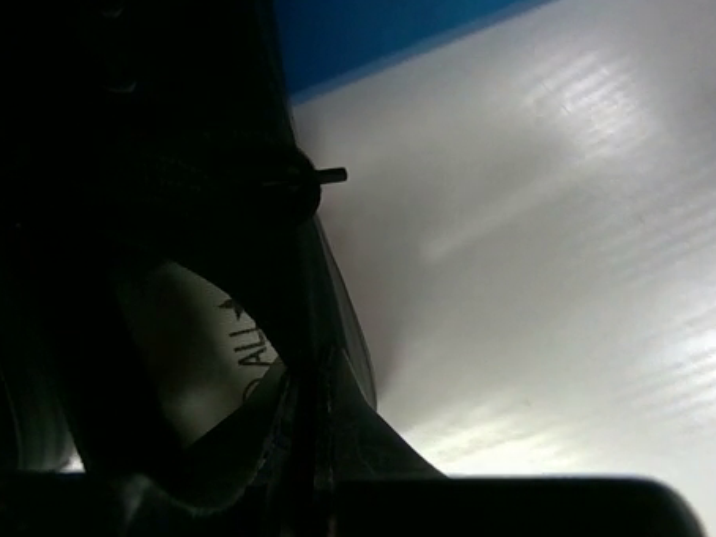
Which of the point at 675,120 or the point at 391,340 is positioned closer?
the point at 675,120

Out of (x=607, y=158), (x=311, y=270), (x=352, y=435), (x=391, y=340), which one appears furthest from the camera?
(x=391, y=340)

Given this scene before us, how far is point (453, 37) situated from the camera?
179mm

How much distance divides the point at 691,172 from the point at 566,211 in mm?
33

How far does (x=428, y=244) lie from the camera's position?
0.626ft

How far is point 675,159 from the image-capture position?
170 millimetres

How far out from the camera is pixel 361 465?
8.1 centimetres

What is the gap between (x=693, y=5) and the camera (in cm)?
16.4

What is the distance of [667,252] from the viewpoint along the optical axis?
0.174 metres

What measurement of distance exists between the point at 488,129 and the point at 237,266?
0.083m

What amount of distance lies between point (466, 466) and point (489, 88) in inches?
4.55

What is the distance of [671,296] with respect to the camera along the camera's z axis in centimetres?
17.5

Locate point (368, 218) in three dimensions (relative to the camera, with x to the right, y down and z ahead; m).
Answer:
(0.003, -0.016, 0.194)

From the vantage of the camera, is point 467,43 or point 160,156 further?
point 467,43

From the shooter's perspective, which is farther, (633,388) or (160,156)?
(633,388)

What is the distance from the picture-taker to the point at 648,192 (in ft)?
0.568

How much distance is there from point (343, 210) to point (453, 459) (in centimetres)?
8.6

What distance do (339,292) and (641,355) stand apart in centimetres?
8.9

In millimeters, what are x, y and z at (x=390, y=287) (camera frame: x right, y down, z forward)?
(10, 6, 196)

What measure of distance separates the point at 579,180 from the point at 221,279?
0.103 meters

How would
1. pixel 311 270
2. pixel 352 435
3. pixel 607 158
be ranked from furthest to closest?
pixel 607 158 > pixel 311 270 > pixel 352 435

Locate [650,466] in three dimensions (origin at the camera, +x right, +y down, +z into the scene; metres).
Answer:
(0.086, 0.058, 0.183)

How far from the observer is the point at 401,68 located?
186 millimetres
